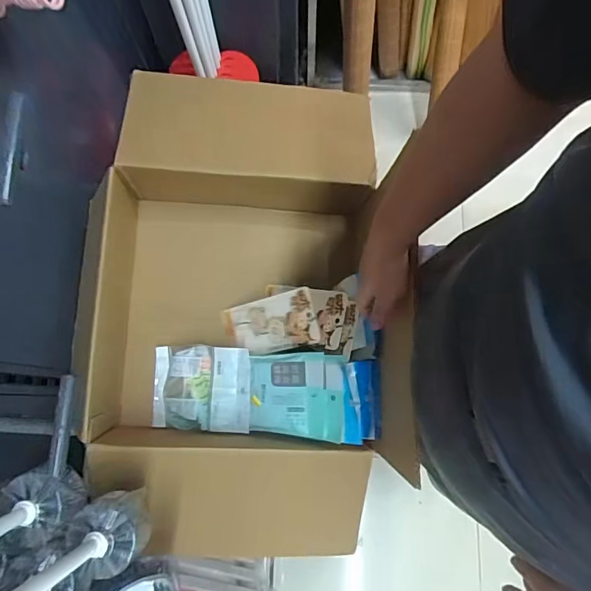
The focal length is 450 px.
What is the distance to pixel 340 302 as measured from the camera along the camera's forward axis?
2.487 ft

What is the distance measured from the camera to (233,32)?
3.752ft

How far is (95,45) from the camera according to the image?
40.15 inches

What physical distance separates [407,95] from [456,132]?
122.6cm

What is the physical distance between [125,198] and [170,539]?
564 millimetres

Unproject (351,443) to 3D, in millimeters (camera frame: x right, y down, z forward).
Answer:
(88, 231, 702)

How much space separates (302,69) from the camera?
1.485 meters

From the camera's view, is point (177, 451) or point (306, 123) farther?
point (306, 123)

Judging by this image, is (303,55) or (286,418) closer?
(286,418)

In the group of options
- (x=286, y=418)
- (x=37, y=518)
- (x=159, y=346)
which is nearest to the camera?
(x=37, y=518)

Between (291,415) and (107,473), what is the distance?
0.958 ft

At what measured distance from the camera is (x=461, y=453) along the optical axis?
0.364 meters

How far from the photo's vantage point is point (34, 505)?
1.808 feet

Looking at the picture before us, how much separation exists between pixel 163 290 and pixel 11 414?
31.4 centimetres

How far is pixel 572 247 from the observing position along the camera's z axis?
24.2 centimetres

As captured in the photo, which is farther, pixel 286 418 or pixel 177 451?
pixel 286 418

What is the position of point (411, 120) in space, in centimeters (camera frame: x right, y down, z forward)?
(38.5, -58.3, 149.6)

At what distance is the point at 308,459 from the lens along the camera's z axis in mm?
710

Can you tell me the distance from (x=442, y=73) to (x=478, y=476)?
132.5 cm

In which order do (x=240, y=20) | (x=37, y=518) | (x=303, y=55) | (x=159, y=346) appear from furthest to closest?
(x=303, y=55), (x=240, y=20), (x=159, y=346), (x=37, y=518)

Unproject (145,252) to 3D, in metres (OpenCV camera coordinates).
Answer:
(-0.272, -0.078, 0.812)

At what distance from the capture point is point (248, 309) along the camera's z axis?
83.3 centimetres

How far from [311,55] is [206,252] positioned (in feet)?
3.188
